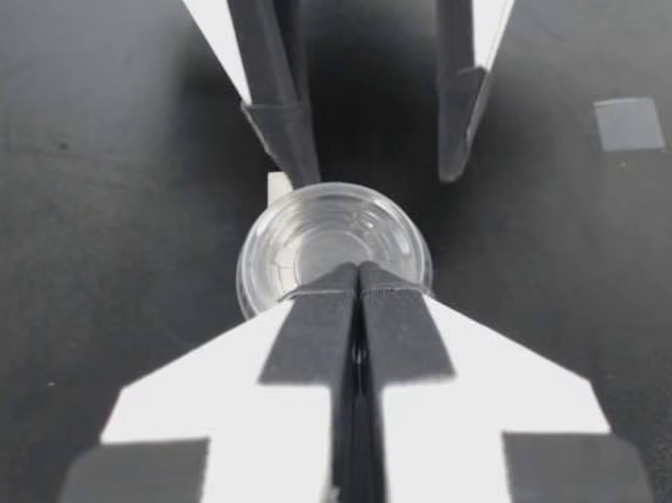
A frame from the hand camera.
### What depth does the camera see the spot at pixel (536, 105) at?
The camera is 23.6cm from the spot at pixel (536, 105).

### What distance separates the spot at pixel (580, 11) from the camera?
Depth: 25.1cm.

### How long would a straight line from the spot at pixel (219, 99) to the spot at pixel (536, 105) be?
That's roughly 9.7cm.

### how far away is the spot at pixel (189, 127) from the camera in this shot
About 23.7cm.

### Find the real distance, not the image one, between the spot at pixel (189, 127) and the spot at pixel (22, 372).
Around 8.5cm.

